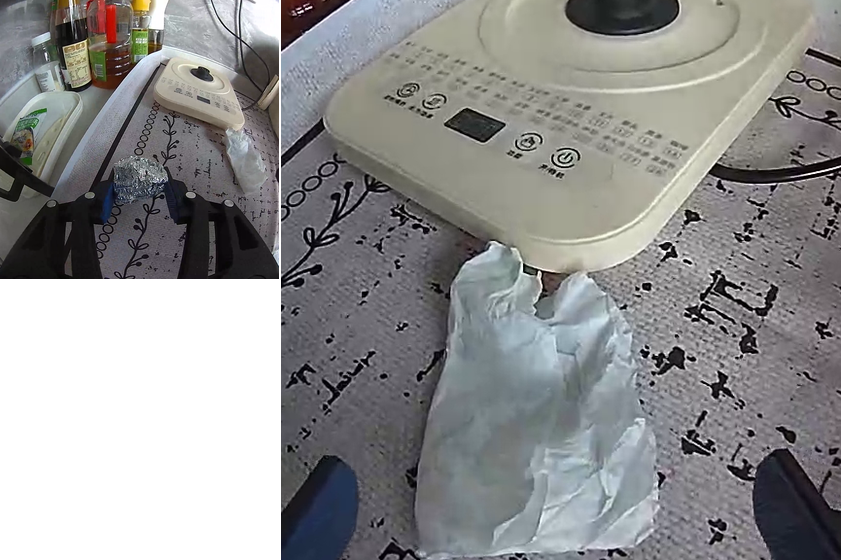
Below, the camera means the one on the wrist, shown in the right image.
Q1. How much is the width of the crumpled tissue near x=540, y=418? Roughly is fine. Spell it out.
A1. seven centimetres

